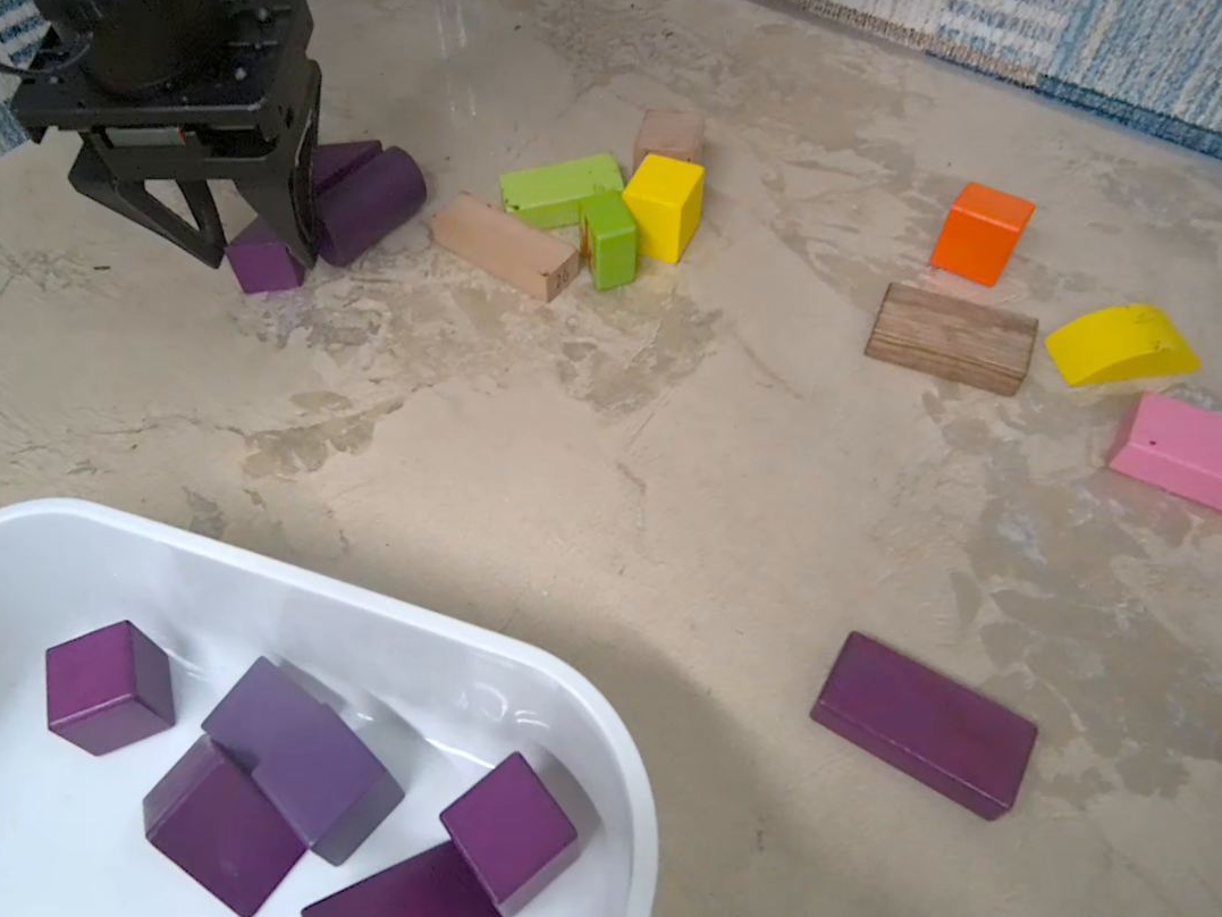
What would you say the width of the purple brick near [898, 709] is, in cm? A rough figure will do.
3

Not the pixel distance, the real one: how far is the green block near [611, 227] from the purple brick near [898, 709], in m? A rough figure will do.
0.22

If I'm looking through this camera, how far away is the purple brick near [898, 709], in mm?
242

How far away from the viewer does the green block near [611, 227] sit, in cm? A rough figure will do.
34

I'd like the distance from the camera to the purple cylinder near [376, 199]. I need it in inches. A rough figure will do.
15

